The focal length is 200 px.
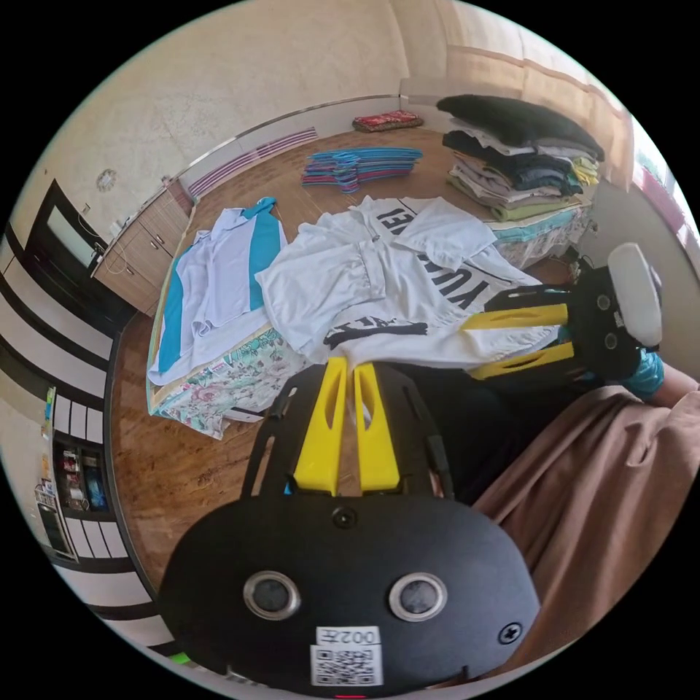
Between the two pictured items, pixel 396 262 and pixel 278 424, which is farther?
pixel 396 262

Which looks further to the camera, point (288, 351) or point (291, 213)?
point (291, 213)

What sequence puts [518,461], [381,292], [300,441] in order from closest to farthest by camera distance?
[300,441]
[518,461]
[381,292]

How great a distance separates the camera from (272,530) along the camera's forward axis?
4.1 centimetres

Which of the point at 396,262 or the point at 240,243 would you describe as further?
the point at 240,243

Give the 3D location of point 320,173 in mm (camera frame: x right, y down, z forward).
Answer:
(-136, -721, 615)

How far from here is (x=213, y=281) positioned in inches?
19.81

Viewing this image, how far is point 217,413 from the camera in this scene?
0.576m

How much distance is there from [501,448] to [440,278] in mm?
321

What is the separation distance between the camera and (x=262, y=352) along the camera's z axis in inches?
17.41

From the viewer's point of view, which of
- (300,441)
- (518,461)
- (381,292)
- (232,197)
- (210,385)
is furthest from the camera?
(232,197)

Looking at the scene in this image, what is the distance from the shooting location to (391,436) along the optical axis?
2.94 inches

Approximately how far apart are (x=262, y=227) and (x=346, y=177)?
32.2 centimetres

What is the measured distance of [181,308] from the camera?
49.6 cm

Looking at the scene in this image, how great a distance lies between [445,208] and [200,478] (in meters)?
1.555

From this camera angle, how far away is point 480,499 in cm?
14.4

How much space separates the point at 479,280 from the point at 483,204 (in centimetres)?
39.3

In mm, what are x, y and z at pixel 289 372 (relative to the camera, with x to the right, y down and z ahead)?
(-187, 48, 567)

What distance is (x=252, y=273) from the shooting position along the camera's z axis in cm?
47.4

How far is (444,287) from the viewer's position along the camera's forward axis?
354 millimetres

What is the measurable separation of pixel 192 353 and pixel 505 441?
0.600 metres

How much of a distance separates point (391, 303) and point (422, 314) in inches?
2.37

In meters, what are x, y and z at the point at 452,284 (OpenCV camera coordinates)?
(0.184, -0.136, 0.350)
